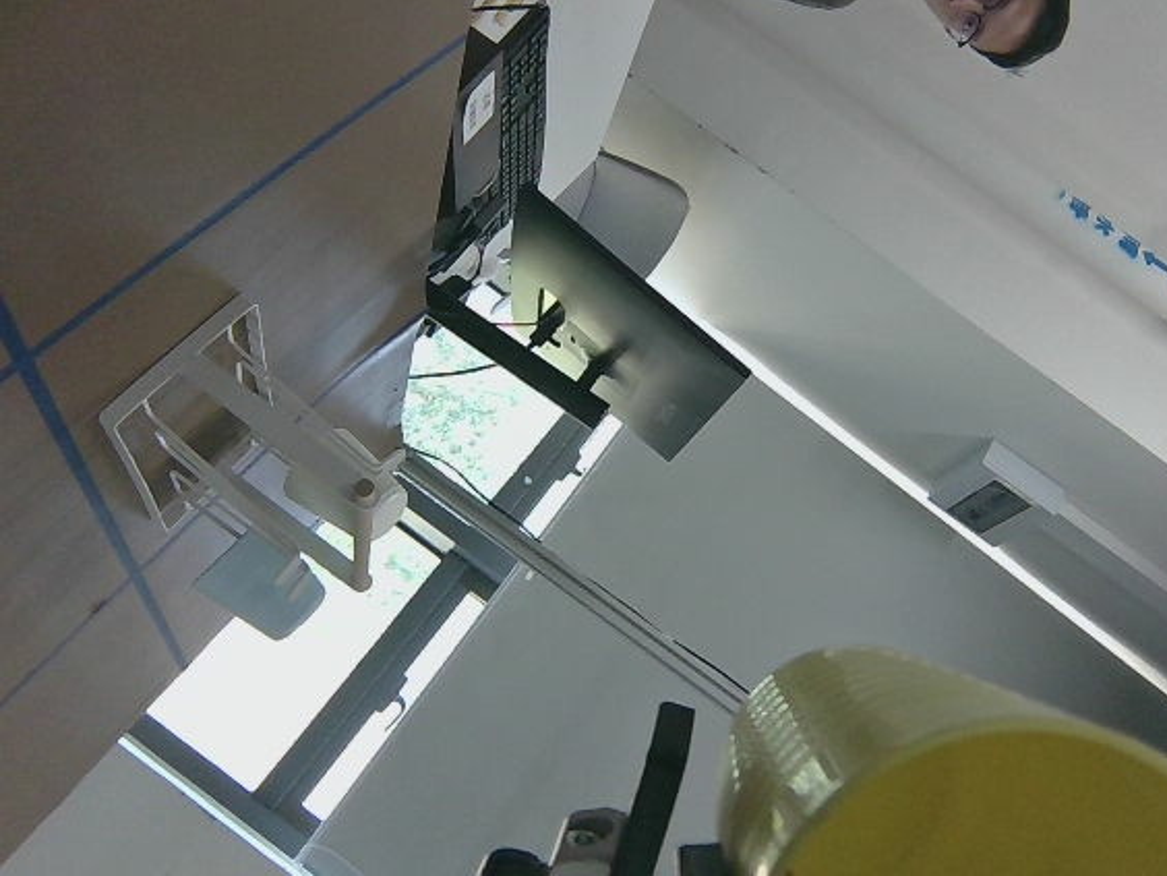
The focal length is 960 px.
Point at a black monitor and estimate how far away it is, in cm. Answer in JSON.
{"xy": [609, 328], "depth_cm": 114.4}
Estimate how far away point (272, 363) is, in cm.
83.4
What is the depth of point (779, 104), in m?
2.463
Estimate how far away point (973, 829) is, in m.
0.176
